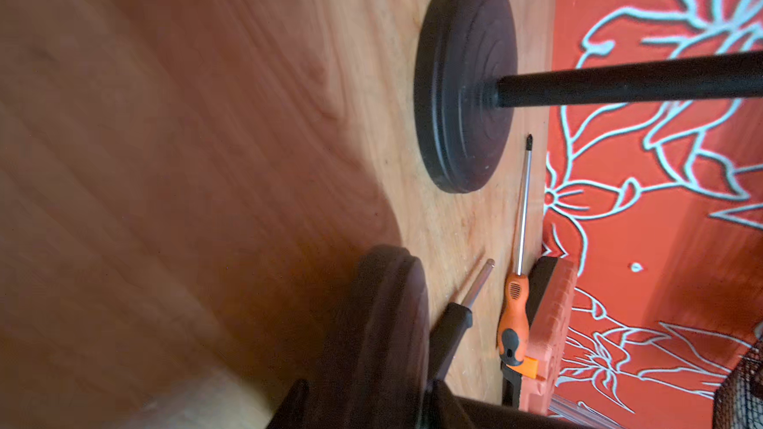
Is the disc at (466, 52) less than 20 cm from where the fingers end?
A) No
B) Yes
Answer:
B
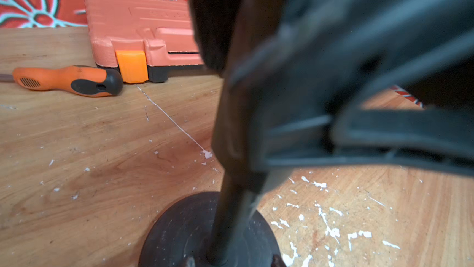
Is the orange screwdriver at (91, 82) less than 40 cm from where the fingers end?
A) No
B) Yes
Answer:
B
